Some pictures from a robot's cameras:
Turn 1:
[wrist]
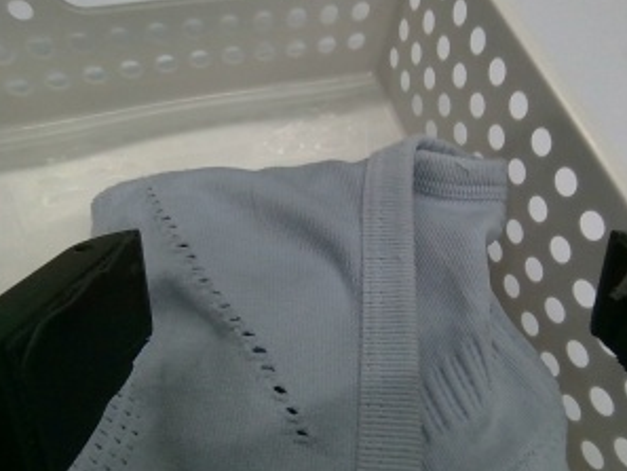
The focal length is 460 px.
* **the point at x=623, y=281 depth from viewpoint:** 7.8 cm
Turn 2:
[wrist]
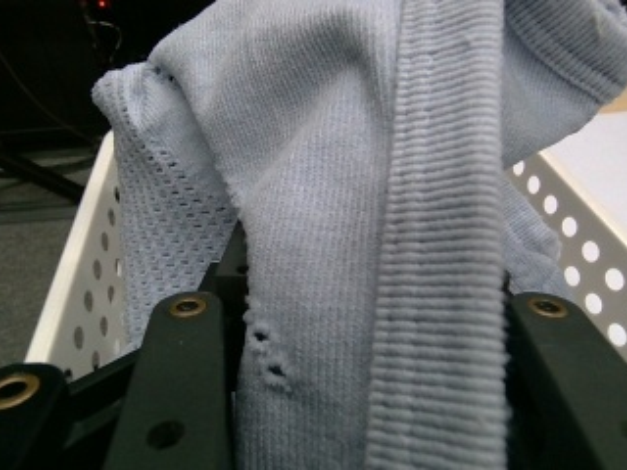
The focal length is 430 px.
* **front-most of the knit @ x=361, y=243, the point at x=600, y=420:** the point at x=600, y=420
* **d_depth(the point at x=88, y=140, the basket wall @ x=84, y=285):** 131.3 cm
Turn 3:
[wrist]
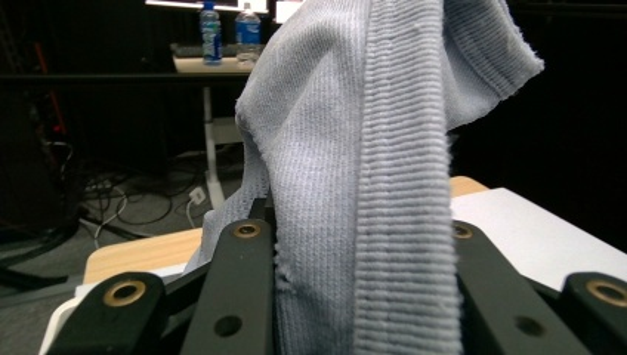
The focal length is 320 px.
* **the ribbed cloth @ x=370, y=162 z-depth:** 7.1 cm
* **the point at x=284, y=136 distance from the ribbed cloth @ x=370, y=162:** 2.6 cm
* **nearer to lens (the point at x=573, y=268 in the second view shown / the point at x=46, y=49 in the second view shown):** the point at x=573, y=268 in the second view shown
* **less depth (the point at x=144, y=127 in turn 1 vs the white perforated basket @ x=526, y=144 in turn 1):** the white perforated basket @ x=526, y=144 in turn 1
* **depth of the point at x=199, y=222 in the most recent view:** 155.0 cm
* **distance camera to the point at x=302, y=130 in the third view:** 8.3 cm
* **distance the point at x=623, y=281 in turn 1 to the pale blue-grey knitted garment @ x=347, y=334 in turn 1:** 6.8 cm
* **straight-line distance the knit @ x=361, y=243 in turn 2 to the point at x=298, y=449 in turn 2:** 3.7 cm
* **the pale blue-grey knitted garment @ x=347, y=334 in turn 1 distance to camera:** 12.5 cm
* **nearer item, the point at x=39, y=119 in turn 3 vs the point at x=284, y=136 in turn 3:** the point at x=284, y=136 in turn 3
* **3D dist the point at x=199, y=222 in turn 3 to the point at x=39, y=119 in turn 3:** 78.7 cm
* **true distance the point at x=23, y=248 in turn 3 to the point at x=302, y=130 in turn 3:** 177.4 cm
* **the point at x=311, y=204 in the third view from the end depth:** 14.0 cm
